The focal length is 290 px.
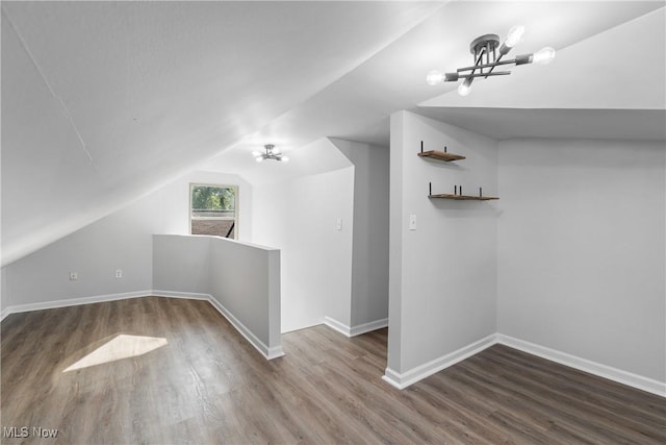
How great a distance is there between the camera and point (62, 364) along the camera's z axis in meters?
2.63

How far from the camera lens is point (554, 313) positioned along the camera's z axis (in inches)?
113

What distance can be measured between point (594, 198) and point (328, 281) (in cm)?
286

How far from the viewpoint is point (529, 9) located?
1.22 m

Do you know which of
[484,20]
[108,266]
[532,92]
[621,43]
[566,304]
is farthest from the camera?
[108,266]

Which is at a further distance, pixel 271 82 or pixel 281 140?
pixel 281 140

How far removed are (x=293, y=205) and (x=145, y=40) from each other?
4.18m

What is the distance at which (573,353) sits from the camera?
274 centimetres

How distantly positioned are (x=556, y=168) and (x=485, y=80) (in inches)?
57.1

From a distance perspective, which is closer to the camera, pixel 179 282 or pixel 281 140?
pixel 281 140

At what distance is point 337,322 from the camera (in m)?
3.57

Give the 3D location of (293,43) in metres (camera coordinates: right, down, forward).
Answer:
(-0.10, -0.46, 0.75)

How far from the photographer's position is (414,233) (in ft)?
8.01

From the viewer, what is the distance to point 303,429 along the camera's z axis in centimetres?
188

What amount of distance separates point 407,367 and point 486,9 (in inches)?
94.0

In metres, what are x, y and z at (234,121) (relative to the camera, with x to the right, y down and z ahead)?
(-0.53, -0.54, 1.59)

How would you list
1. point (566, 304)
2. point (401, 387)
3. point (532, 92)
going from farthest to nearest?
point (566, 304), point (401, 387), point (532, 92)

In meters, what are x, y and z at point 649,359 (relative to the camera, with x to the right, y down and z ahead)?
(2.54, 1.09, 2.36)

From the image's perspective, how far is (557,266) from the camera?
2.86 meters

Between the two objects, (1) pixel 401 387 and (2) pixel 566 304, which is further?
(2) pixel 566 304

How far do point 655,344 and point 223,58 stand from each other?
139 inches

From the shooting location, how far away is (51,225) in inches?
68.5

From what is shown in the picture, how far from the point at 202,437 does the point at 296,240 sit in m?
2.93
